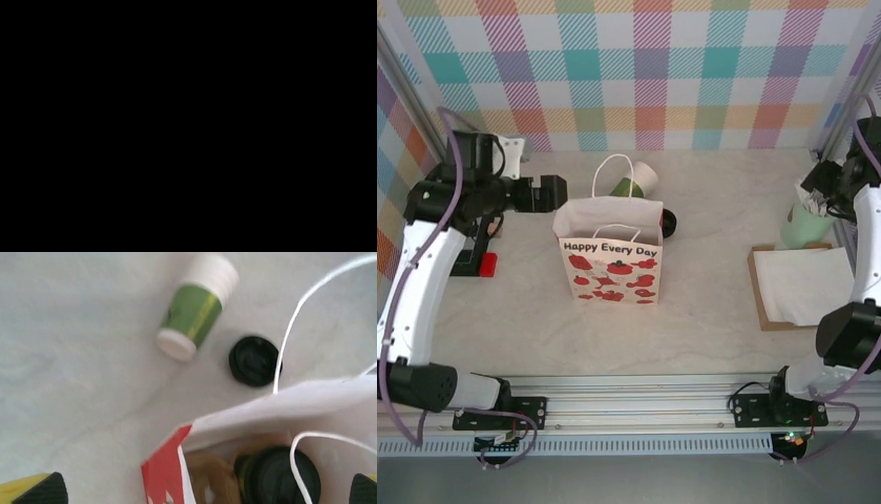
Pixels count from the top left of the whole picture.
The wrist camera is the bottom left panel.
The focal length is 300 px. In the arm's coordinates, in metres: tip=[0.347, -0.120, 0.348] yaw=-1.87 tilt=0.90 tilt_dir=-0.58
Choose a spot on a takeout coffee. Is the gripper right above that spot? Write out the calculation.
Takeout coffee: at (278, 484)
Going straight down, the gripper lands at: (123, 500)
Error right in the image ~ 0.154 m
Error up in the image ~ 0.014 m
Image right, in the arm's axes = (cos(yaw), sin(yaw)) = (cos(-1.87), sin(-1.87)) = (-0.295, -0.956)
Image up, in the arm's axes = (-sin(yaw), cos(yaw)) = (0.956, -0.295)
Move = error right * image right + error up * image up = 0.154 * (-0.295, -0.956) + 0.014 * (0.956, -0.295) = (-0.032, -0.151) m
New position = tip + move = (0.347, -0.120) + (-0.032, -0.151) = (0.315, -0.271) m
Distance to move = sqrt((-0.032)**2 + (-0.151)**2) = 0.154 m
Lined up (within 0.02 m)? 0.154 >= 0.02, so no
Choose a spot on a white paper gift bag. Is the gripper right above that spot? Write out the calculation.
White paper gift bag: at (323, 408)
Going straight down, the gripper lands at: (123, 500)
Error right in the image ~ 0.186 m
Error up in the image ~ 0.089 m
Image right, in the arm's axes = (cos(yaw), sin(yaw)) = (cos(-1.87), sin(-1.87)) = (-0.295, -0.956)
Image up, in the arm's axes = (-sin(yaw), cos(yaw)) = (0.956, -0.295)
Move = error right * image right + error up * image up = 0.186 * (-0.295, -0.956) + 0.089 * (0.956, -0.295) = (0.030, -0.204) m
New position = tip + move = (0.347, -0.120) + (0.030, -0.204) = (0.377, -0.324) m
Distance to move = sqrt(0.030**2 + (-0.204)**2) = 0.206 m
Lined up (within 0.02 m)? 0.206 >= 0.02, so no
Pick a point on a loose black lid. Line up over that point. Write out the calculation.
Loose black lid: at (255, 361)
Going straight down, the gripper lands at: (123, 500)
Error right in the image ~ 0.192 m
Error up in the image ~ 0.215 m
Image right, in the arm's axes = (cos(yaw), sin(yaw)) = (cos(-1.87), sin(-1.87)) = (-0.295, -0.956)
Image up, in the arm's axes = (-sin(yaw), cos(yaw)) = (0.956, -0.295)
Move = error right * image right + error up * image up = 0.192 * (-0.295, -0.956) + 0.215 * (0.956, -0.295) = (0.149, -0.247) m
New position = tip + move = (0.347, -0.120) + (0.149, -0.247) = (0.496, -0.367) m
Distance to move = sqrt(0.149**2 + (-0.247)**2) = 0.288 m
Lined up before the move (within 0.02 m)? 0.288 >= 0.02, so no
